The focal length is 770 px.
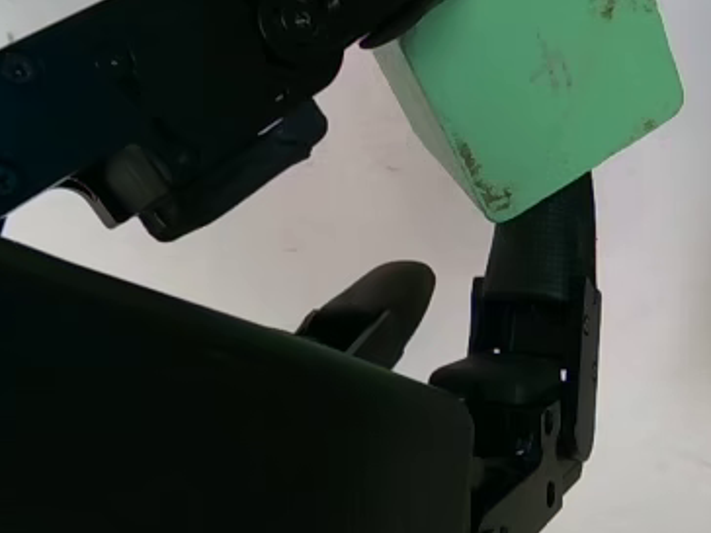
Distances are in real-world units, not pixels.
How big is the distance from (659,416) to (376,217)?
257 mm

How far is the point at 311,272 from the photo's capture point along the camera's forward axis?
39.0 cm

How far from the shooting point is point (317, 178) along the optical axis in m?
0.35

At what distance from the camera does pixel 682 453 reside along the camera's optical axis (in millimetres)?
525

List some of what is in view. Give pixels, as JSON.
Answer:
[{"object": "green block", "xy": [538, 47]}]

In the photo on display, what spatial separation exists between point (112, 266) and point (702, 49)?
0.956 ft

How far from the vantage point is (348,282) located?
396mm

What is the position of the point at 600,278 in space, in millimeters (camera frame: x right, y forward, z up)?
(134, 413, -6)

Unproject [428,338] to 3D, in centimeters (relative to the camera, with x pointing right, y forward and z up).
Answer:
(4.1, 42.8, -4.0)

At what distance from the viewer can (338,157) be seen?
1.142 ft

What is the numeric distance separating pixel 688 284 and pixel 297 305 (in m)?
0.22

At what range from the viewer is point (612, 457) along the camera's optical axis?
52.0 cm

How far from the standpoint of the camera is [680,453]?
525 millimetres

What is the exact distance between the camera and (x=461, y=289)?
0.41 m
